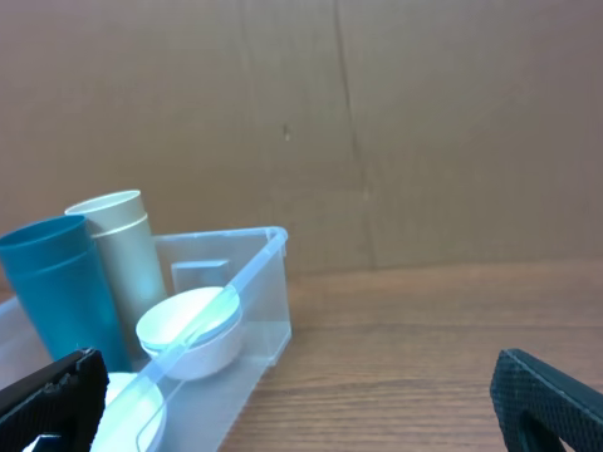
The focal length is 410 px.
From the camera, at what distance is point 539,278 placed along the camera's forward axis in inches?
21.06

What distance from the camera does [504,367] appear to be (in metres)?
0.092

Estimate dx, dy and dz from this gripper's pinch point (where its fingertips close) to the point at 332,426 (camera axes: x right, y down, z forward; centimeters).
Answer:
(2.9, 14.6, 27.1)

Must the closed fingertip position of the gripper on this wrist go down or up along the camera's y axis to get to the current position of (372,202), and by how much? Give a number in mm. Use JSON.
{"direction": "up", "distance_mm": 70}

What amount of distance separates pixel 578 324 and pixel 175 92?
62.1 centimetres

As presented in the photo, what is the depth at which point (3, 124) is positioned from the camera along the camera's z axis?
0.757 meters

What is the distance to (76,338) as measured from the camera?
1.408 ft

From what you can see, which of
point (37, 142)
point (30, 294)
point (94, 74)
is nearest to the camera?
point (30, 294)

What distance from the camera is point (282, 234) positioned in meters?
0.487

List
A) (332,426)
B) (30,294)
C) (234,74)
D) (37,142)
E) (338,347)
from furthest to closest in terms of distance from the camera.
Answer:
(37,142) > (234,74) > (338,347) > (30,294) > (332,426)

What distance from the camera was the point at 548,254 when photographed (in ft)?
1.889

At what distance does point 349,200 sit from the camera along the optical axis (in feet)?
2.055

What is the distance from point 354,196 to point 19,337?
0.464 metres

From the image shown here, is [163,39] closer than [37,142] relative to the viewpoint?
Yes

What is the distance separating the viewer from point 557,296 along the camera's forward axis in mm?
488

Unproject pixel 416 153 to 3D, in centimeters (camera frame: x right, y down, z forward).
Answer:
(16.2, -10.2, 57.7)

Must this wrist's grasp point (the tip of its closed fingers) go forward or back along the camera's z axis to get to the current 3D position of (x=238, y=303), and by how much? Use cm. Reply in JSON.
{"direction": "forward", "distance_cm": 27.9}

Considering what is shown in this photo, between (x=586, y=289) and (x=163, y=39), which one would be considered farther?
(x=163, y=39)

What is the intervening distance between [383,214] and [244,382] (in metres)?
0.331

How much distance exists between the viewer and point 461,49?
51.7cm

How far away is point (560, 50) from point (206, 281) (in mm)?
528

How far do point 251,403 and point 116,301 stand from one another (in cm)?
22.1

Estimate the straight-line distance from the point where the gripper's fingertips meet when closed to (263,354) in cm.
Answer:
36.7

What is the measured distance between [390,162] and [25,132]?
66.9cm

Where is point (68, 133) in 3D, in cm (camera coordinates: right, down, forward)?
(-42.0, -16.6, 72.2)

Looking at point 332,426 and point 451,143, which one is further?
point 451,143

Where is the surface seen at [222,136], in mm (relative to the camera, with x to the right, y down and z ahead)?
(-125, -142, 644)
